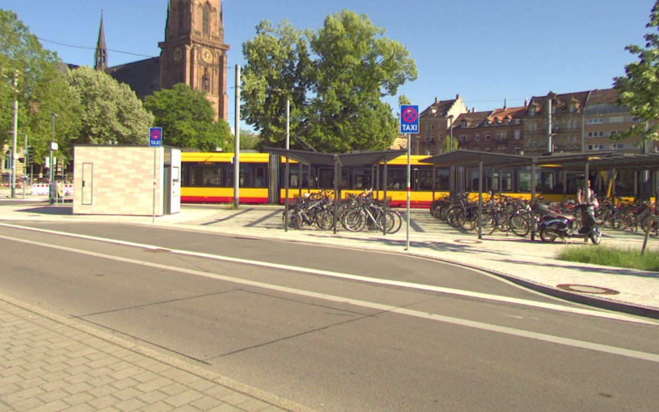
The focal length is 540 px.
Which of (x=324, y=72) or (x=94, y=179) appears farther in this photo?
(x=324, y=72)

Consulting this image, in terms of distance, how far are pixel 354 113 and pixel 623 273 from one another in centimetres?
5476

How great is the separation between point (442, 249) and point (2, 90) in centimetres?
6071

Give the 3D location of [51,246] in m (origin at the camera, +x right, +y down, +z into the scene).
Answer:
(-6.43, 0.93, 12.13)

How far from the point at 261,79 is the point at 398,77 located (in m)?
15.4

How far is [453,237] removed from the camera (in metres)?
16.8

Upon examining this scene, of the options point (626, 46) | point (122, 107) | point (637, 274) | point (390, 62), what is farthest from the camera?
point (122, 107)

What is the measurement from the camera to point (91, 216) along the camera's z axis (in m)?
21.5

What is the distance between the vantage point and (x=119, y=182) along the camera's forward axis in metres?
21.4

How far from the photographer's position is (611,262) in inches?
454

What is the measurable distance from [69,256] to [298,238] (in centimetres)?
604

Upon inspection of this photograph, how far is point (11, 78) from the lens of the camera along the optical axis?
6329 centimetres

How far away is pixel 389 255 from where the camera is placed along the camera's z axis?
1155 centimetres

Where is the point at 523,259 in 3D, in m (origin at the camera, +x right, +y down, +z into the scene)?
(4.09, 1.08, 11.97)

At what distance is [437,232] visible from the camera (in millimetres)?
18300

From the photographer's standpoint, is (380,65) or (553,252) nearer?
(553,252)

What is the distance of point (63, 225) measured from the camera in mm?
18282

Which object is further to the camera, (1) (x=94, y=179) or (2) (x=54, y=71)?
(2) (x=54, y=71)

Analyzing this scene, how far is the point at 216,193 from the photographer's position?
108 feet

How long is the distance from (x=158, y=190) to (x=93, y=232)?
567 cm

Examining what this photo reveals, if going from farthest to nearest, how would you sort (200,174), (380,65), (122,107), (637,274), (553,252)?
(122,107)
(380,65)
(200,174)
(553,252)
(637,274)

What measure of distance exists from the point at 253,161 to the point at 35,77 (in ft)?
129

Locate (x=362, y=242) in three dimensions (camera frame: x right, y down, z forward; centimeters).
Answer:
(84, 91, 1431)
